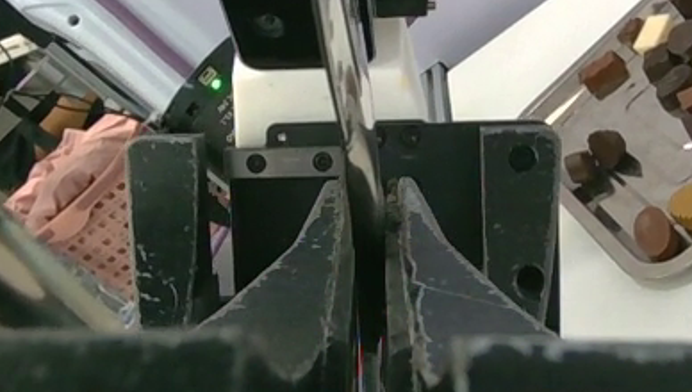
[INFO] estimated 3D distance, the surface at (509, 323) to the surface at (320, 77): 0.162 metres
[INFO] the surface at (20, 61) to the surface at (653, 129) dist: 0.692 metres
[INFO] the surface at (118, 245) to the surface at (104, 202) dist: 0.060 metres
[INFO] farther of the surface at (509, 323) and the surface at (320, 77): the surface at (320, 77)
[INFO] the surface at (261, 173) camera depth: 0.231 metres
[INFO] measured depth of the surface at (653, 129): 0.563 metres
